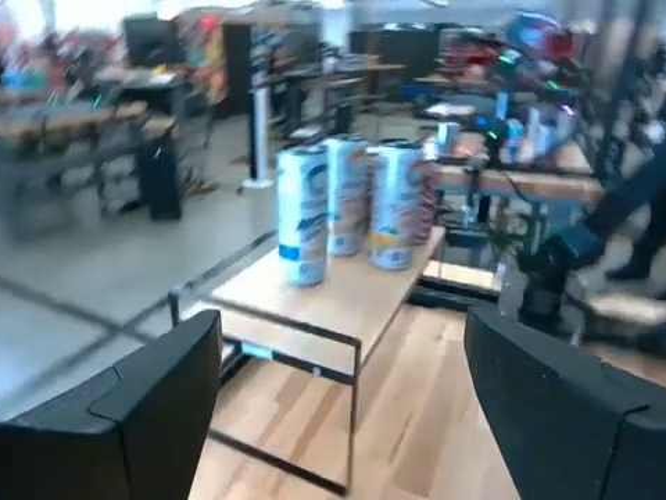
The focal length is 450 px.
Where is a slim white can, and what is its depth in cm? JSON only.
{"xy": [401, 165], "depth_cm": 52.9}
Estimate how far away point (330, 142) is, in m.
0.533
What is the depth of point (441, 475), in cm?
46.1
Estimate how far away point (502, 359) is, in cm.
8.7
